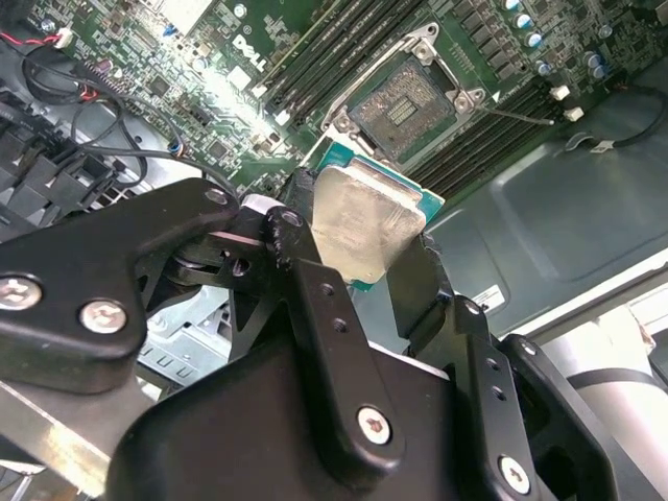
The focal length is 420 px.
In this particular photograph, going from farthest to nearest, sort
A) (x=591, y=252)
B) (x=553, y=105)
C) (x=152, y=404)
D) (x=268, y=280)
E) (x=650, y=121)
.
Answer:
(x=553, y=105) > (x=650, y=121) > (x=591, y=252) > (x=268, y=280) > (x=152, y=404)

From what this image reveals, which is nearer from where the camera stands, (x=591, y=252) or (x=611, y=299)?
(x=611, y=299)

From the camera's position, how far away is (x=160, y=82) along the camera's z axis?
11.41 inches

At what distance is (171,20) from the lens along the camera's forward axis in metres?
0.261

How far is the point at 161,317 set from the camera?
308mm

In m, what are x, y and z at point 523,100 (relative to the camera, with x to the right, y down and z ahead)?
(0.135, -0.104, 0.289)

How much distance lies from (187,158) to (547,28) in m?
0.264

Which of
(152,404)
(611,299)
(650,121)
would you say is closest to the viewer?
(152,404)

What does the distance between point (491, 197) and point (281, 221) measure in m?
0.250

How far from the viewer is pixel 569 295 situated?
208 millimetres

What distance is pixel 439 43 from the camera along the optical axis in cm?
27.1

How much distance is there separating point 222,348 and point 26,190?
17.2 centimetres

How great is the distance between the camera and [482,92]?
28.7 cm

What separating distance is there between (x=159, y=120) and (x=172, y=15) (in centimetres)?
7.5

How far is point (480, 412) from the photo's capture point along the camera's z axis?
77mm

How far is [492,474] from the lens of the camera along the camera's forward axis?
65 millimetres

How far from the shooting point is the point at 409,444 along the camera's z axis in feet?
0.232

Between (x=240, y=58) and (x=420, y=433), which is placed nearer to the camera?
(x=420, y=433)

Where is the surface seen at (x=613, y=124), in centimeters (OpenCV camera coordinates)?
(18.6, -8.2, 27.1)

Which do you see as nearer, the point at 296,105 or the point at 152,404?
the point at 152,404

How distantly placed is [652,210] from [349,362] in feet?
0.732

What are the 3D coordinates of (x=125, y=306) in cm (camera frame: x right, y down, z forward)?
(-3.2, 0.9, 6.4)

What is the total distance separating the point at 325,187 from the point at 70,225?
82 mm
